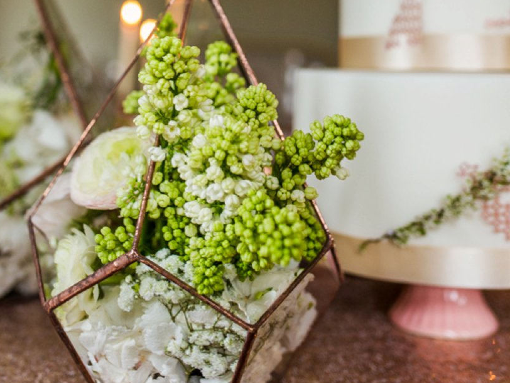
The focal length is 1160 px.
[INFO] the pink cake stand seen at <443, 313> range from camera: 76cm.
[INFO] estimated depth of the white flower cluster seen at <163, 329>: 58cm.
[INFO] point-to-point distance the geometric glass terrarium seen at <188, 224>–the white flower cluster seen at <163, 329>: 6cm.
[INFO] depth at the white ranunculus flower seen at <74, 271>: 60cm.
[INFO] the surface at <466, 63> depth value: 72cm.
